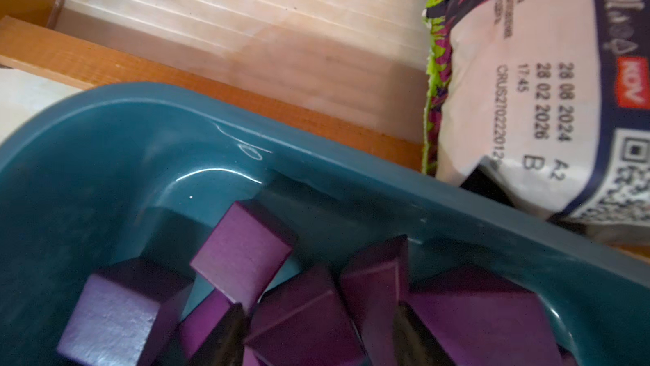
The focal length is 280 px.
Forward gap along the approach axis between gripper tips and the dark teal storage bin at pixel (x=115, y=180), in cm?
It's 3.1 cm.

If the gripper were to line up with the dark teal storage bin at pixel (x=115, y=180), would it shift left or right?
Looks like left.

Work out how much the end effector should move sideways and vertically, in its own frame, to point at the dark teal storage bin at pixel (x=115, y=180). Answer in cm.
Go 8.0 cm to the left and 3.3 cm up.

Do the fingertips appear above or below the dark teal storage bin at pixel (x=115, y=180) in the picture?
The fingertips appear below the dark teal storage bin at pixel (x=115, y=180) in the picture.

